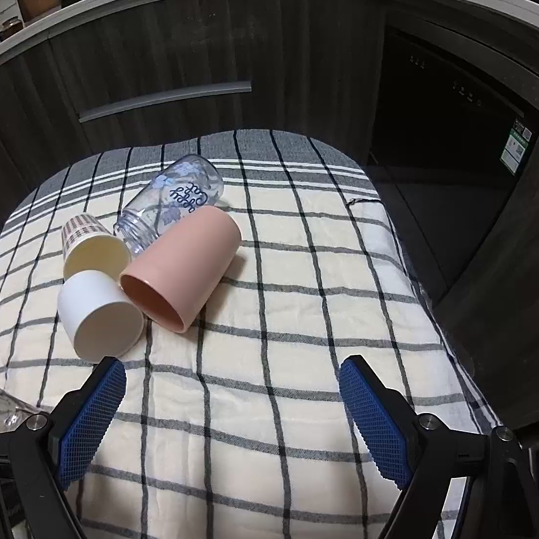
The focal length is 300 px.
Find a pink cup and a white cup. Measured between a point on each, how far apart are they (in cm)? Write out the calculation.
Pink cup: pixel (174, 276), depth ≈ 22.6 cm
White cup: pixel (101, 320), depth ≈ 22.0 cm
Gap in the image plane ≈ 6.9 cm
Depth gap = 22.6 - 22.0 = 0.6 cm
Distance = sqrt(gap in the image plane^2 + depth gap^2) = sqrt(6.9^2 + 0.6^2) = 6.9 cm
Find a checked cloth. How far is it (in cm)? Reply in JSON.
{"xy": [231, 461], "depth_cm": 19.7}
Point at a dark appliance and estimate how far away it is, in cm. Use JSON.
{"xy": [459, 111], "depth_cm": 38.4}
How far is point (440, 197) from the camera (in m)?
0.534
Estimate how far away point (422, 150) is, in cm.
56.9
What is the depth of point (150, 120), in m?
0.864
